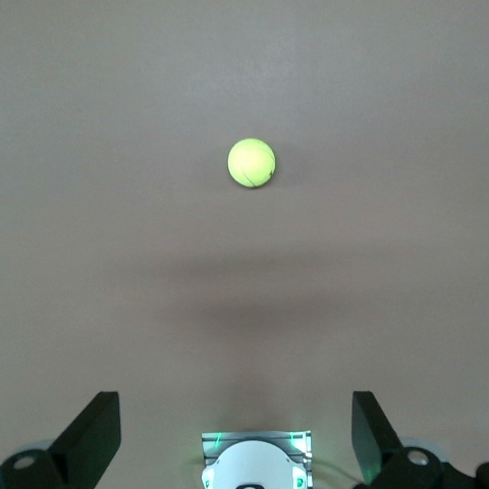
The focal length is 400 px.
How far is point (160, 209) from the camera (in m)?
0.600
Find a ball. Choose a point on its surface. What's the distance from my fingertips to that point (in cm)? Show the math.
Where the fingertips would meet: pixel (237, 398), depth ≈ 16.4 cm
Ball: pixel (251, 164), depth ≈ 53.1 cm
Forward = object depth - fingertip depth = 53.1 - 16.4 = 36.7 cm
Right of the fingertips ≈ -0.4 cm
Down from the fingertips ≈ -17.6 cm
Distance = sqrt(forward^2 + right^2 + down^2) = sqrt(36.7^2 + (-0.4)^2 + (-17.6)^2) = 40.7 cm
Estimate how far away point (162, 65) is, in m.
0.550
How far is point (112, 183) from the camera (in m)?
0.591
